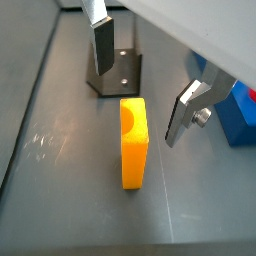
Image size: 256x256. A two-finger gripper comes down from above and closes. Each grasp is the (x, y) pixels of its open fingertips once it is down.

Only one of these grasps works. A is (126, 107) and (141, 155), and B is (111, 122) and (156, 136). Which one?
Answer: B

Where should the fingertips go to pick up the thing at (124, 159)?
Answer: [[118, 139], [152, 138]]

